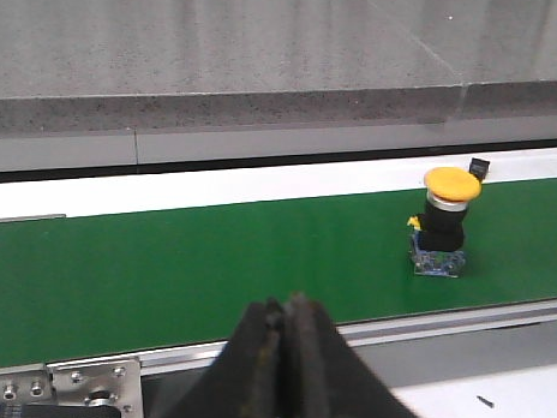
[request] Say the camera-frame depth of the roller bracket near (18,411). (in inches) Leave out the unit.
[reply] 13.0
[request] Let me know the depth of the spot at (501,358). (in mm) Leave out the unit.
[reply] 457
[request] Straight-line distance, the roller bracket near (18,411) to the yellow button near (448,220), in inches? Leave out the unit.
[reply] 11.5
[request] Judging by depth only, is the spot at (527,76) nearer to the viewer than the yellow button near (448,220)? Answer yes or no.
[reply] No.
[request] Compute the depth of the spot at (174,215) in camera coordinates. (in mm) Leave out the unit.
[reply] 476
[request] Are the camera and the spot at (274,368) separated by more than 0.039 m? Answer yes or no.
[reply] Yes.
